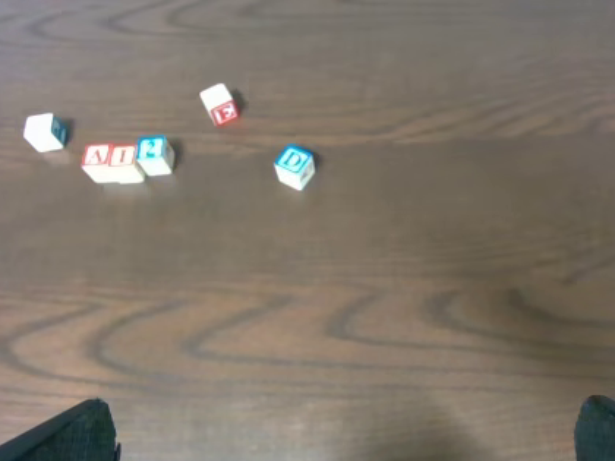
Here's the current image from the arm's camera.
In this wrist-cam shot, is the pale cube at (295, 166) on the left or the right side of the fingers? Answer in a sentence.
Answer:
Relative to the gripper, the pale cube at (295, 166) is on the left.
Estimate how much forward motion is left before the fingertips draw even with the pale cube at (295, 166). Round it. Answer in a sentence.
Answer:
The gripper's remaining advance to be level with the pale cube at (295, 166) is 41 centimetres.
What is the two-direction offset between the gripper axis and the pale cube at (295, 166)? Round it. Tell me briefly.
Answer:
You'd move 5 centimetres to the left and 4 centimetres down.
